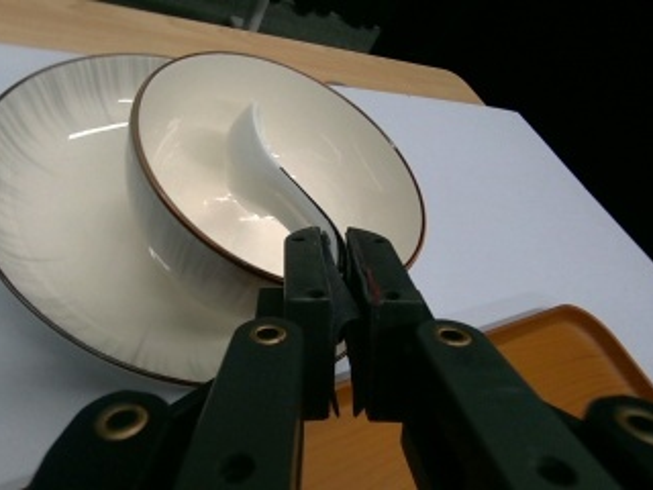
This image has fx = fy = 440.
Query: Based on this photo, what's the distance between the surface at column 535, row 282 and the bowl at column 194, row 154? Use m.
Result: 0.263m
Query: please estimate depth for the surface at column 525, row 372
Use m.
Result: 0.261m
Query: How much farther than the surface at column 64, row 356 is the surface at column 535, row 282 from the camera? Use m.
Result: 0.180m
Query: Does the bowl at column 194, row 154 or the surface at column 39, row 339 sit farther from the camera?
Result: The bowl at column 194, row 154
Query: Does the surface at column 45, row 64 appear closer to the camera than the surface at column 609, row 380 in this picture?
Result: Yes
